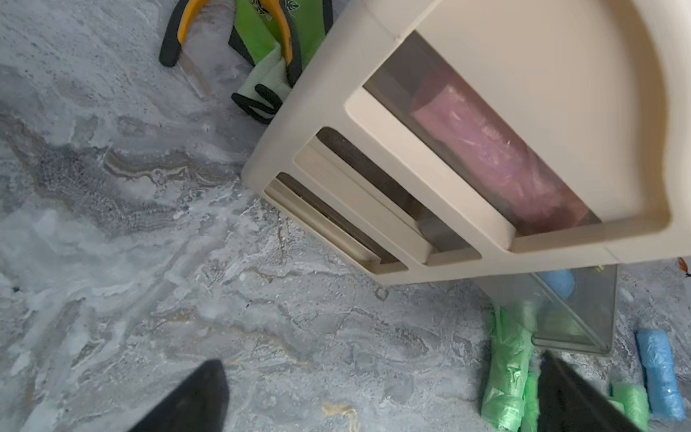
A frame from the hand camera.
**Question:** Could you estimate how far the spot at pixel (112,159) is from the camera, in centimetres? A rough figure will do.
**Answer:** 27 cm

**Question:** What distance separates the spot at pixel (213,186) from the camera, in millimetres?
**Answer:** 296 mm

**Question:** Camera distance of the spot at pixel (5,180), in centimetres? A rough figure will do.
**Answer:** 25 cm

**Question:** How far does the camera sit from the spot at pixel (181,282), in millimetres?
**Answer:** 276 mm

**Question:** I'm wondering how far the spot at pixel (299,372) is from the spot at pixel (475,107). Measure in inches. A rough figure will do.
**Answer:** 9 in

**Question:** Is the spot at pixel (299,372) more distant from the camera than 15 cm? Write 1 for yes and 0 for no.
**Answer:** 1

